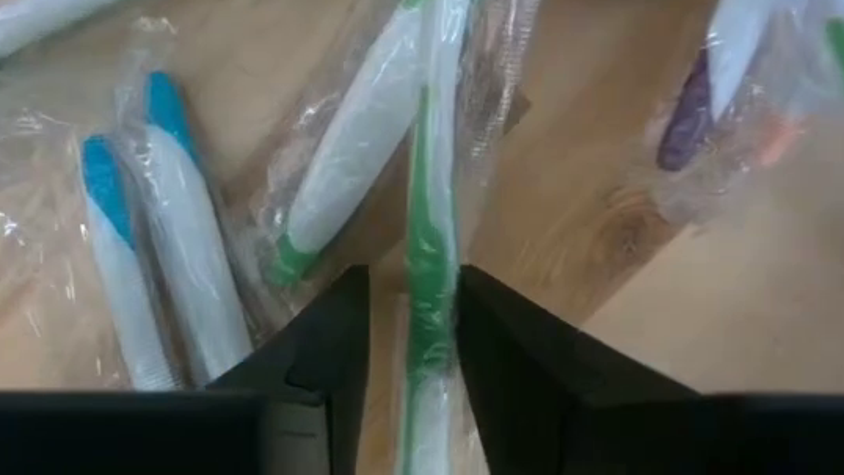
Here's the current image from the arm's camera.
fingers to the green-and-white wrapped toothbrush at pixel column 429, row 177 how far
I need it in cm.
2.6 cm
